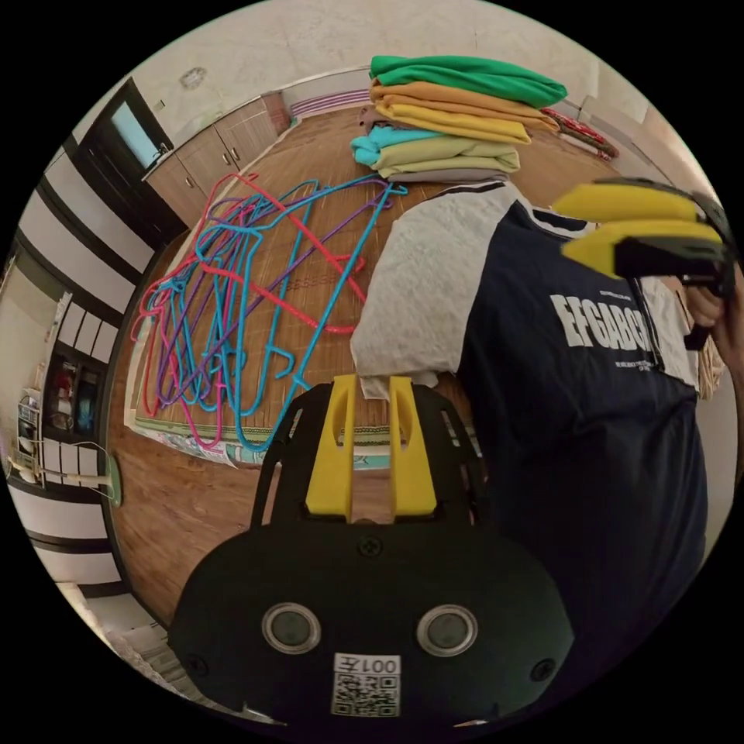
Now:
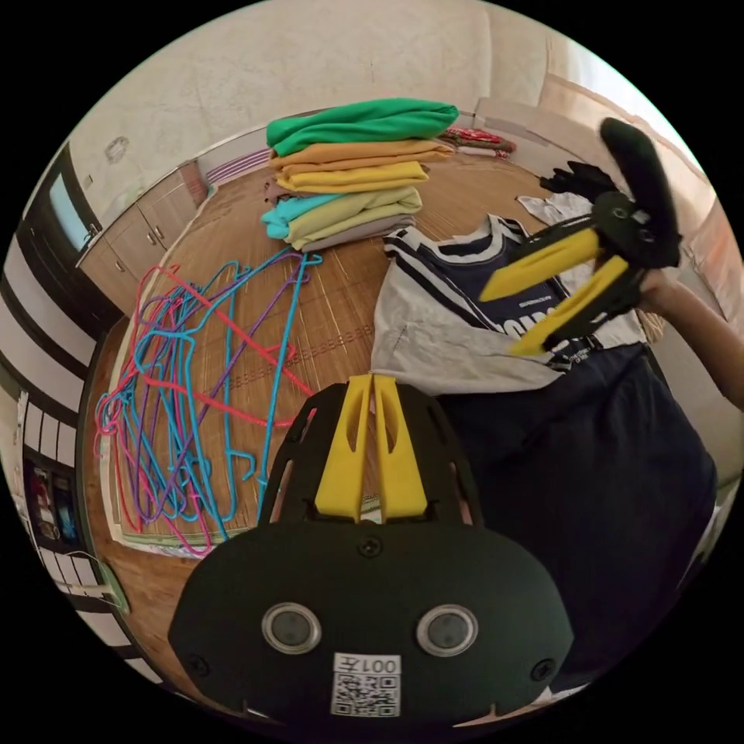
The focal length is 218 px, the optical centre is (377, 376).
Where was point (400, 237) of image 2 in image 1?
[493, 188]
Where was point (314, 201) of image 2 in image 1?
[411, 134]
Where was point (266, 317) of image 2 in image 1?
[340, 231]
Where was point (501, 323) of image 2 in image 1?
[580, 299]
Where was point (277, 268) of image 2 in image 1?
[359, 190]
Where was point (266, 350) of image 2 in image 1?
[335, 258]
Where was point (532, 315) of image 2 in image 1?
[610, 306]
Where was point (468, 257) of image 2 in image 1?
[560, 230]
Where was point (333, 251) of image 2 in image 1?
[420, 186]
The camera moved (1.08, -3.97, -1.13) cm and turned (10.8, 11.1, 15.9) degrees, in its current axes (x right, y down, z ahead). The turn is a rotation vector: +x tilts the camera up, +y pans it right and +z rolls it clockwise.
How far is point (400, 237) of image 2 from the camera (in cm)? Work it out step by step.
Match in image 1: (493, 188)
Lens distortion: too large to triangulate
Depth ≈ 31.5 cm
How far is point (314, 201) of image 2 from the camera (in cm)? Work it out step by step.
Match in image 1: (411, 134)
Lens distortion: too large to triangulate
Depth ≈ 28.3 cm
